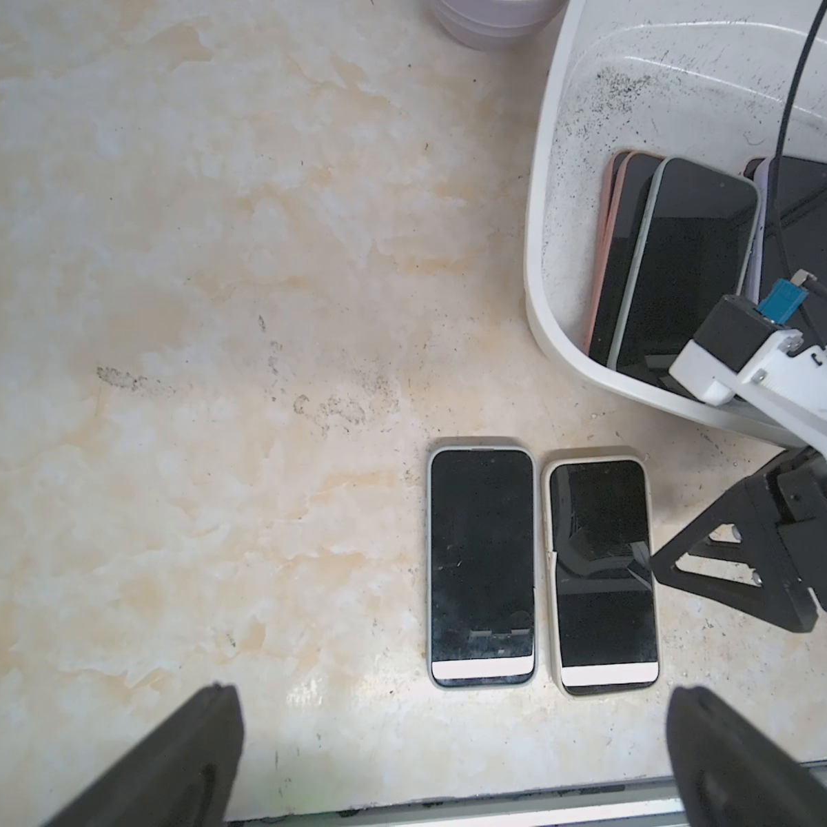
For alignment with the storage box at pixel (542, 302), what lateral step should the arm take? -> Just about 5.6 centimetres right.
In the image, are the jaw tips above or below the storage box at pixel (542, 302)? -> In the image, the jaw tips are below the storage box at pixel (542, 302).
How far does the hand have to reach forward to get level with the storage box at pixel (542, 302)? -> 18.6 centimetres along the approach axis.
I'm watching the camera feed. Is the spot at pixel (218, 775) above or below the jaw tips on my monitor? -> In the frame, the spot at pixel (218, 775) is below the jaw tips.
